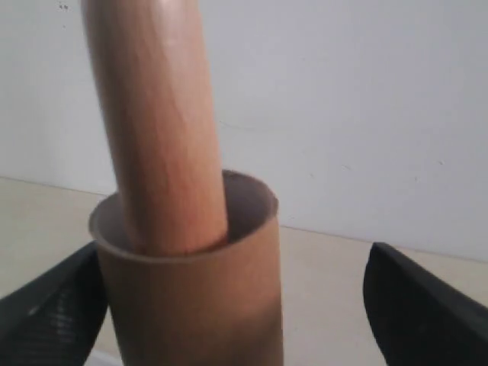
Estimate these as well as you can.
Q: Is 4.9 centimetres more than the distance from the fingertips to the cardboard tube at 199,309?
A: yes
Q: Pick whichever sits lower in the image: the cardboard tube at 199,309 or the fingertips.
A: the cardboard tube at 199,309
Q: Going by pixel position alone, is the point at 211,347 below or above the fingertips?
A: below
